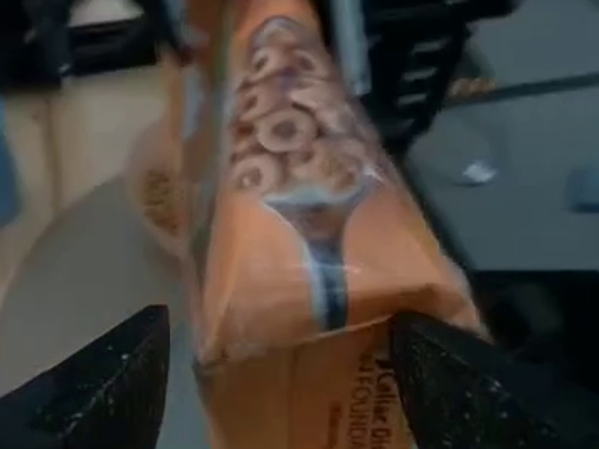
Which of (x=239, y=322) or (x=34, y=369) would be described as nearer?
(x=239, y=322)

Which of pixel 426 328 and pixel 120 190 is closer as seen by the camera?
pixel 426 328

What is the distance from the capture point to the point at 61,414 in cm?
6.0

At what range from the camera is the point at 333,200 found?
0.119 m

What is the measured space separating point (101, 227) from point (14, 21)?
0.799 feet

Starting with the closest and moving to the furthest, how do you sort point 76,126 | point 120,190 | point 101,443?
point 101,443, point 120,190, point 76,126

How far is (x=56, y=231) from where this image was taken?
0.474 metres

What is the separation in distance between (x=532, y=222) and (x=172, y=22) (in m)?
1.644

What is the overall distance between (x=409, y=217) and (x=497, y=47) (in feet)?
7.981

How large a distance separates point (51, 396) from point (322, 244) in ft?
0.200

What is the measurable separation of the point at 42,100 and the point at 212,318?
563 mm

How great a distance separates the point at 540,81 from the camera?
221.2cm

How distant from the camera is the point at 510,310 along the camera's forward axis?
432 millimetres

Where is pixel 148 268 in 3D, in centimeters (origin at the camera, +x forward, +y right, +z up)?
(46.3, -13.1, -3.8)

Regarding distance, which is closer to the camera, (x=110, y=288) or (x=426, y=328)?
(x=426, y=328)

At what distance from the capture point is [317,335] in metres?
0.105

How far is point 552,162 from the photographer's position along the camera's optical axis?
1.926m

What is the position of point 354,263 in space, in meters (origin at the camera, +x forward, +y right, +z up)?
(0.108, 0.010, -0.008)

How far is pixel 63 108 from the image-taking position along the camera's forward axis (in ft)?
1.886

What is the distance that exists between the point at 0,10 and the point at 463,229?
143.0 centimetres

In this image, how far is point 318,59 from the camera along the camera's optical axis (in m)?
0.164

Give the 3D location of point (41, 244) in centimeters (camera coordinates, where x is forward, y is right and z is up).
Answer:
(46.3, -23.0, -1.8)

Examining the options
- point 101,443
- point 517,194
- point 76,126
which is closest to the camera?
point 101,443
